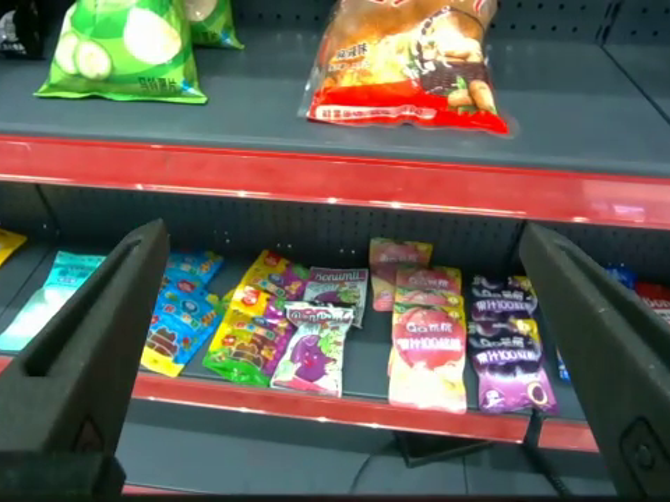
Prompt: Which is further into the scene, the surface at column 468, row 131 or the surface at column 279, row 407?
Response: It would be the surface at column 279, row 407.

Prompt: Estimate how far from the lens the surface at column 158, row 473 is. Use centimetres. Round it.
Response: Depth: 92 cm.

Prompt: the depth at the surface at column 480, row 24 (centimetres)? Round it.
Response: Close to 40 cm.

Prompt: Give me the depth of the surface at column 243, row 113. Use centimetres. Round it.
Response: About 42 cm.

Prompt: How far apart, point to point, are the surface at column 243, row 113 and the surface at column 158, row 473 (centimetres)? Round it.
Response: Close to 82 cm.

